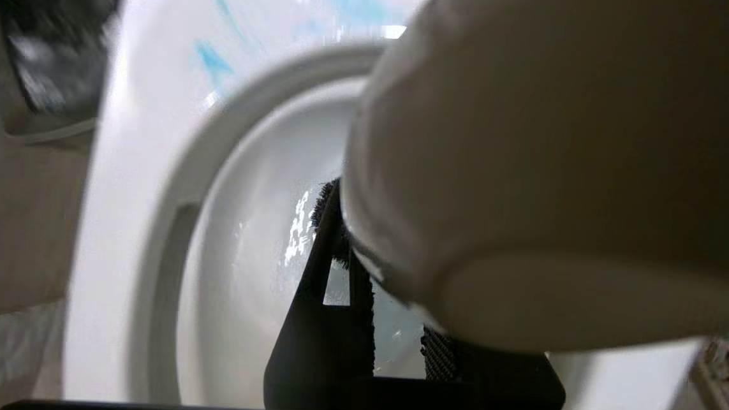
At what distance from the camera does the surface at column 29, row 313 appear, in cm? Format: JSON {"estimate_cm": 51.0}
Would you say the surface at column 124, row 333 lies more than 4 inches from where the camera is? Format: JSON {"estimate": true}
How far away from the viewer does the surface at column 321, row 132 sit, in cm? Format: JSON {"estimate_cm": 34.3}
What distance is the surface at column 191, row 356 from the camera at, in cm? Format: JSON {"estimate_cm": 31.9}
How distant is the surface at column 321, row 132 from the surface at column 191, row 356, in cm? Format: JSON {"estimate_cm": 20.7}
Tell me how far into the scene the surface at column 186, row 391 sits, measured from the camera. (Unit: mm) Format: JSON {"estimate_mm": 311}
